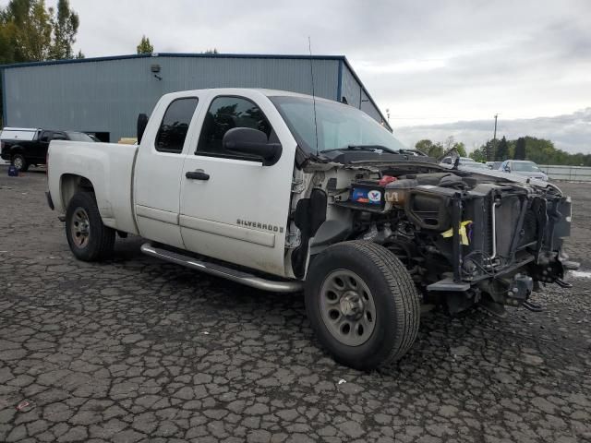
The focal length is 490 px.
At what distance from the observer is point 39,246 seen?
6344 millimetres

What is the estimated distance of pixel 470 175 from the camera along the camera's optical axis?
387 centimetres

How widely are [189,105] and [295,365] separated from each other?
2.59m

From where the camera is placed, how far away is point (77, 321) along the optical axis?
152 inches

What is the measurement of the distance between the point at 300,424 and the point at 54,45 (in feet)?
181

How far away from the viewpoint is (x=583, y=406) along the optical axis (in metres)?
2.90

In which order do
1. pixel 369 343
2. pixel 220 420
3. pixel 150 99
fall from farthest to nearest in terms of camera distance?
pixel 150 99 > pixel 369 343 > pixel 220 420

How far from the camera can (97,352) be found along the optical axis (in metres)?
3.33

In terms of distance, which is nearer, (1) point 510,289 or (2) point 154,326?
(1) point 510,289

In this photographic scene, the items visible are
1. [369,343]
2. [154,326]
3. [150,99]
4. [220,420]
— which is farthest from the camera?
[150,99]

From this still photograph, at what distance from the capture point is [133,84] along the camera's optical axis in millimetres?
23969

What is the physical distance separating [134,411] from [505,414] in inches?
81.5

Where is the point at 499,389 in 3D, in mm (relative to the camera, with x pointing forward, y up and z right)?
(3059, -1057, 1278)

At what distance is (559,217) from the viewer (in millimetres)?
3740

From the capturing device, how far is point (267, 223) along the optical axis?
11.9 ft

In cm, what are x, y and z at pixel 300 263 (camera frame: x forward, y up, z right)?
(358, -31, 4)

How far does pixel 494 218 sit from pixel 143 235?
331 cm

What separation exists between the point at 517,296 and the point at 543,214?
68 centimetres

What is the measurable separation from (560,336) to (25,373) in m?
3.96

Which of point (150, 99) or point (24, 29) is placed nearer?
point (150, 99)

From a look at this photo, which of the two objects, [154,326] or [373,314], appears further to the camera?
[154,326]

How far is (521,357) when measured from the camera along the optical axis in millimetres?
3547

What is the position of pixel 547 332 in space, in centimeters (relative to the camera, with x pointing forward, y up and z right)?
(407, -93, 210)
